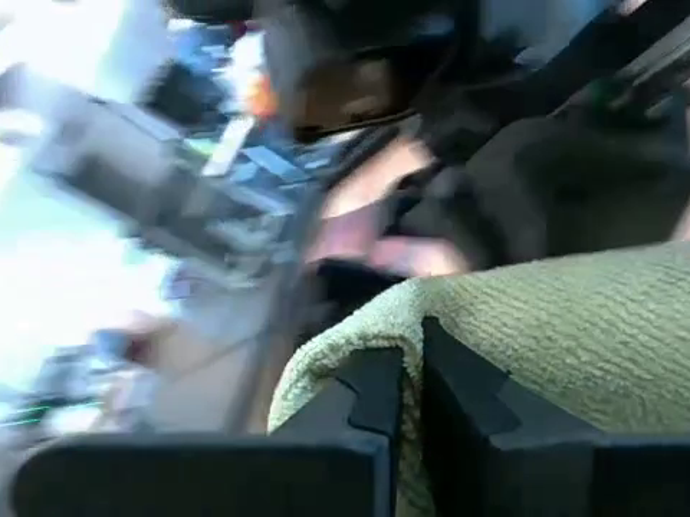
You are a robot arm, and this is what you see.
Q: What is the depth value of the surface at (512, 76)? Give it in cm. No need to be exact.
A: 12 centimetres
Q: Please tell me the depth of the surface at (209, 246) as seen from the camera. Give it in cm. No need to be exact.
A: 343 centimetres
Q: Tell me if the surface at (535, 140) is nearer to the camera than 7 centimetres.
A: No
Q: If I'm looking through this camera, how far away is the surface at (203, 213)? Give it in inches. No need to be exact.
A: 135 inches
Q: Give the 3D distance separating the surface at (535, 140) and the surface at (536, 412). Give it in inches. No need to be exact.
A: 3 inches
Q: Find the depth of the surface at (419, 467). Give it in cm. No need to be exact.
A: 8 centimetres
